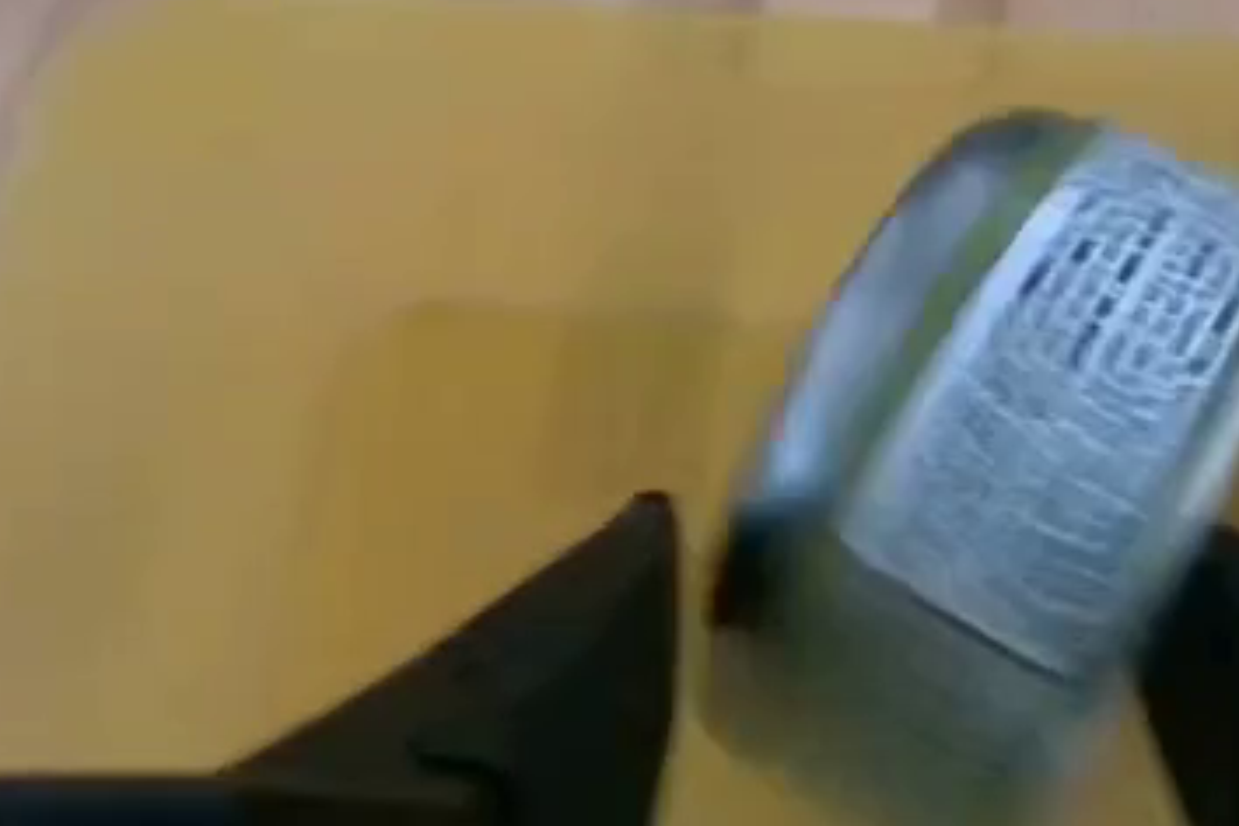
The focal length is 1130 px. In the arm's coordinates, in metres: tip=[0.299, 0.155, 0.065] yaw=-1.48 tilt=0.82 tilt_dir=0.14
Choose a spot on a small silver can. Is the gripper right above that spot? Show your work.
Small silver can: pixel (1027, 484)
Where the gripper would land: (897, 536)
Error right in the picture ≈ 0.010 m
Error up in the picture ≈ 0.000 m
Picture right, in the arm's axes = (cos(yaw), sin(yaw)) = (cos(-1.48), sin(-1.48)) = (0.091, -0.996)
Picture up, in the arm's axes = (-sin(yaw), cos(yaw)) = (0.996, 0.091)
Move = error right × picture right + error up × picture up = 0.010 × (0.091, -0.996) + 0.000 × (0.996, 0.091) = (0.001, -0.010) m
New position = tip + move = (0.299, 0.155) + (0.001, -0.010) = (0.300, 0.145) m
Distance to move = √(0.001² + (-0.010)²) = 0.010 m
Lined up (within 0.02 m)? 0.010 < 0.02, so yes
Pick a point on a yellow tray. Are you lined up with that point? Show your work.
Yellow tray: pixel (295, 414)
Where the gripper would land: (897, 536)
Error right in the picture ≈ -0.096 m
Error up in the picture ≈ 0.040 m
Picture right, in the arm's axes = (cos(yaw), sin(yaw)) = (cos(-1.48), sin(-1.48)) = (0.091, -0.996)
Picture up, in the arm's axes = (-sin(yaw), cos(yaw)) = (0.996, 0.091)
Move = error right × picture right + error up × picture up = -0.096 × (0.091, -0.996) + 0.040 × (0.996, 0.091) = (0.031, 0.099) m
New position = tip + move = (0.299, 0.155) + (0.031, 0.099) = (0.330, 0.254) m
Distance to move = √(0.031² + 0.099²) = 0.104 m
Lined up (within 0.02 m)? 0.104 ≥ 0.02, so no
